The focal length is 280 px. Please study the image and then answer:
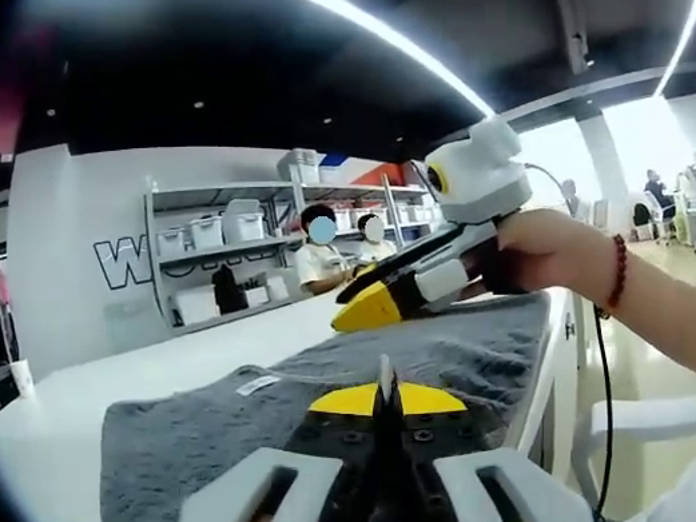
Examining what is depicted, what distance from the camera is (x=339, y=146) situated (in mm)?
3967

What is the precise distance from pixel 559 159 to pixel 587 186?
0.728 meters

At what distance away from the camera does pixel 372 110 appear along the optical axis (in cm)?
337.1

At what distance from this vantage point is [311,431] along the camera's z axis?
2.90 inches

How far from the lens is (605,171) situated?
3.294m

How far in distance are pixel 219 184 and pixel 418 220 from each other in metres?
3.028

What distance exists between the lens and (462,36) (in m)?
2.116

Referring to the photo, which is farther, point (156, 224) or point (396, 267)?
point (156, 224)

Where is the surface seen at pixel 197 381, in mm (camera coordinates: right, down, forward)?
(-239, 183, 365)

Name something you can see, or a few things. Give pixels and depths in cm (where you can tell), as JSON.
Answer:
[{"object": "white table", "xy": [126, 373]}, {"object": "grey towel", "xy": [245, 439], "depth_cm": 17.1}]

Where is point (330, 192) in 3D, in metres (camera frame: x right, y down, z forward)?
(-0.218, -0.813, 3.321)

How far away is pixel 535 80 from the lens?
112.70 inches

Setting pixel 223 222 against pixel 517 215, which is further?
pixel 223 222

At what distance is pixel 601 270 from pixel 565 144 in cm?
560.5

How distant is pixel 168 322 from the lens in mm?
1779

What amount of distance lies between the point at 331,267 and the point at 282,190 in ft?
5.065

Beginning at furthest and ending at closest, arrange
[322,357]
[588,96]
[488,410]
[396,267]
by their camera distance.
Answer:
[588,96] → [322,357] → [396,267] → [488,410]

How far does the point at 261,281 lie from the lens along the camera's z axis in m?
2.914
